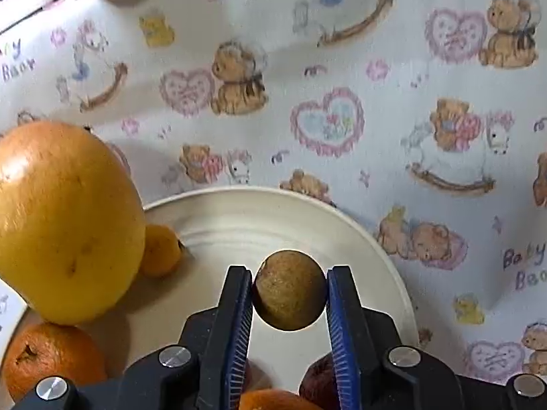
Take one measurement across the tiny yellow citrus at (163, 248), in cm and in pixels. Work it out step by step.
Real size ≈ 2.8 cm
Opposite edges: (159, 278), (167, 225)
Apparent size = √((167 - 159)² + (278 - 225)²) = 54 px
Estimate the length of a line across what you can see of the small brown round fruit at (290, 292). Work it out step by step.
Real size ≈ 2.4 cm
Opposite edges: (290, 249), (290, 331)
Apparent size = 331 - 249 = 82 px
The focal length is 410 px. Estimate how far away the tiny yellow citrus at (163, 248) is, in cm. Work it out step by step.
Depth = focal length × real size / apparent size = 410 × 2.8 / 54 = 21.3 cm
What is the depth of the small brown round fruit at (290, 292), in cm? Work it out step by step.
Depth = focal length × real size / apparent size = 410 × 2.4 / 82 = 12.0 cm
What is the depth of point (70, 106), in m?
0.204
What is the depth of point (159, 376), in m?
0.068
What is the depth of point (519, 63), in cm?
16.2
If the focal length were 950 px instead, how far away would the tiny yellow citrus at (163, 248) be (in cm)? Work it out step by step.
Depth = focal length × real size / apparent size = 950 × 2.8 / 54 = 49.3 cm
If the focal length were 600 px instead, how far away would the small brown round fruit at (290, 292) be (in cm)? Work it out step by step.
Depth = focal length × real size / apparent size = 600 × 2.4 / 82 = 17.6 cm
